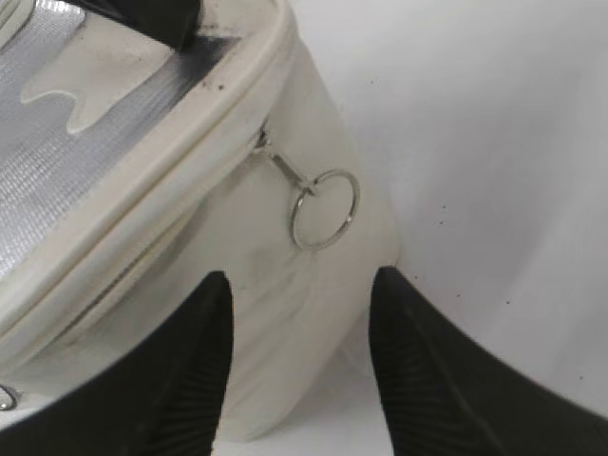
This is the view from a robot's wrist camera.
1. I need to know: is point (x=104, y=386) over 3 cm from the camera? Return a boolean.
true
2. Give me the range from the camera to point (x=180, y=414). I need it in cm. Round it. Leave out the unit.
8
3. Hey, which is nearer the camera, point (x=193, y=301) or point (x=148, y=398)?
point (x=148, y=398)
